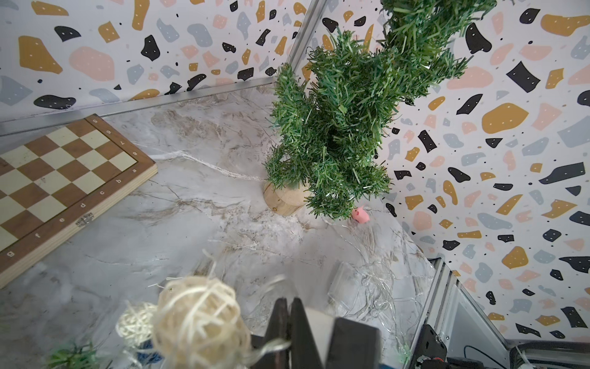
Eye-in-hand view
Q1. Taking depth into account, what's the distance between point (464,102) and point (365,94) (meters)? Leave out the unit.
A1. 0.383

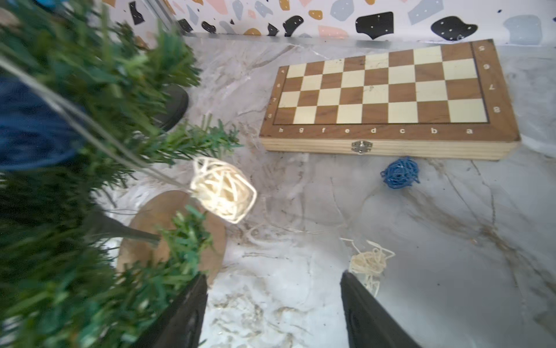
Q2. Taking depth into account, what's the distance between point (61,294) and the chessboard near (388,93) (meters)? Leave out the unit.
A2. 0.280

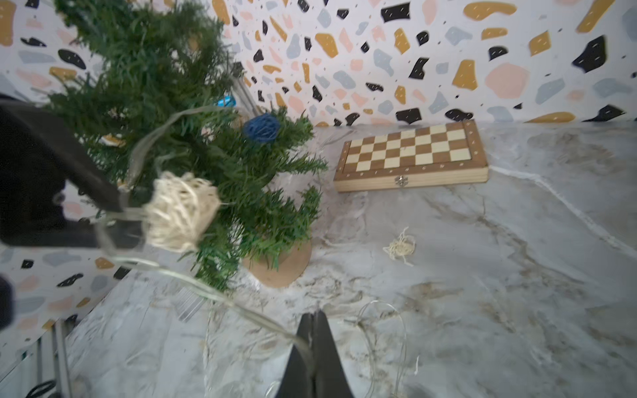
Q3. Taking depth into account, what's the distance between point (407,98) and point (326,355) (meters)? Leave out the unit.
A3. 0.540

